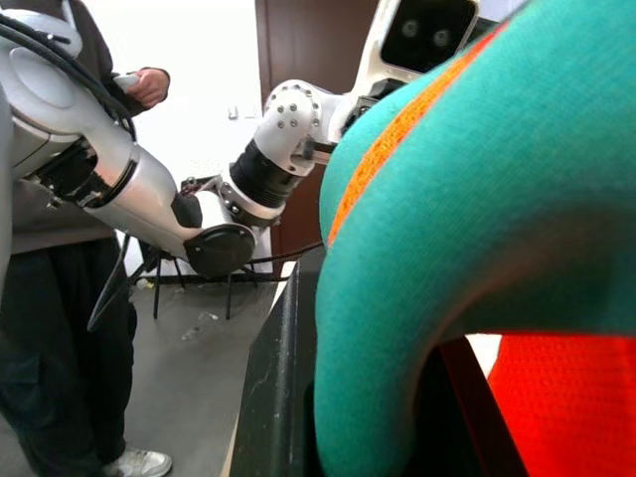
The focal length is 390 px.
Measured from the camera, the teal strap seen at [447, 218] is 2in away.
As the crow flies, the teal strap seen at [447, 218] to the point at [62, 84] is 11in.
Comparing the point at [72, 417] with the point at [276, 332], the nearer to the camera is the point at [276, 332].
In the real scene, the person seen at [60, 327] and the point at [276, 332] are separated by 38in, point to point.
The segment joining the point at [213, 196] and the point at [72, 417] has a length of 32in.
The point at [173, 219] and the point at [45, 182] sit about 4in from each other.
Depth-wise, of the person seen at [60, 327] and the point at [213, 196], the nearer is the point at [213, 196].
